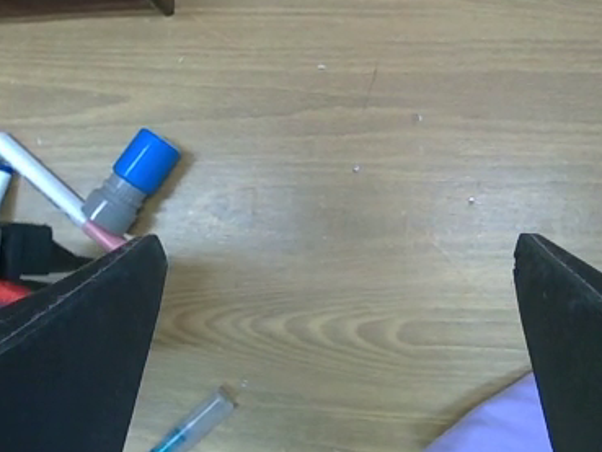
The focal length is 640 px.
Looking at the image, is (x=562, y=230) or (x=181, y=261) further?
(x=181, y=261)

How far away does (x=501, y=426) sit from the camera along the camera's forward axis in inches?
13.12

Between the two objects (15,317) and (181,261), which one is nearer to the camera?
(15,317)

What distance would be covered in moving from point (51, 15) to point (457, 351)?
33.8cm

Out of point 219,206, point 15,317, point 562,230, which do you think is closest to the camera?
point 15,317

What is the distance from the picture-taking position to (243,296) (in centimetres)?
38.9

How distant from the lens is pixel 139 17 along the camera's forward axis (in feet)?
1.375

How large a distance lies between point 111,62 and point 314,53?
0.435 ft

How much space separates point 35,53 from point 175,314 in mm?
198

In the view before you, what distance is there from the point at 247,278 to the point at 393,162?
0.111m

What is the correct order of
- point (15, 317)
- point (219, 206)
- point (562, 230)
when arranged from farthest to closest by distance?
point (219, 206)
point (562, 230)
point (15, 317)

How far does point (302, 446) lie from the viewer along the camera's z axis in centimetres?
37.4

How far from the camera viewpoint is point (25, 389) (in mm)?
96

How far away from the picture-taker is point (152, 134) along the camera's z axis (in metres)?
0.381

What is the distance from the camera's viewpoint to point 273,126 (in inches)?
15.59

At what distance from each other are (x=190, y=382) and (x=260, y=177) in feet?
0.416

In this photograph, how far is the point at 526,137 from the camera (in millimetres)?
368

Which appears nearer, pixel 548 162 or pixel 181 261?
pixel 548 162

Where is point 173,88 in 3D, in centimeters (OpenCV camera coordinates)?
(-8.0, -8.8, 41.0)

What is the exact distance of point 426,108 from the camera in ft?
1.246

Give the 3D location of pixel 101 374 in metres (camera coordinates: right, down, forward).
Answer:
(-0.035, 0.026, 0.122)

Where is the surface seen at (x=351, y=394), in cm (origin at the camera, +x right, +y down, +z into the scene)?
(3.0, 9.5, 37.2)
